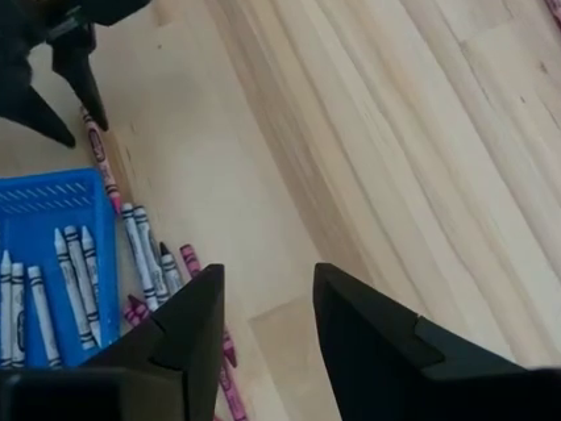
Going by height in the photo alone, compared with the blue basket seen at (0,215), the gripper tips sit lower.
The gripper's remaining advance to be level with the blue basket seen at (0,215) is 19.8 cm.
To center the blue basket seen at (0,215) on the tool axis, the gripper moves 18.3 cm left and 6.2 cm down.
